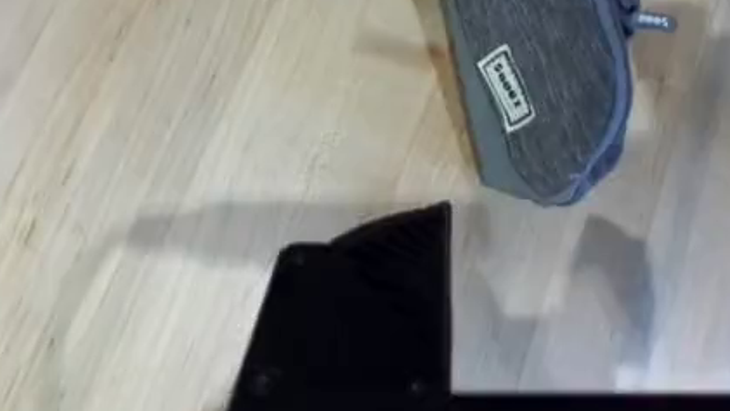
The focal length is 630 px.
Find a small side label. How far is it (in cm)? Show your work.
Pixel: (496, 66)
Endpoints: (491, 52), (523, 125)
Size in the image = sqrt((523 - 491)^2 + (125 - 52)^2) = 80 px
True size ≈ 3.7 cm
Distance = focal length * true size / size in the image = 630 * 3.7 / 80 = 29.1 cm
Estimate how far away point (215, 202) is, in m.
0.301
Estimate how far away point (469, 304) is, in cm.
31.5
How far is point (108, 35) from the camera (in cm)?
30.5
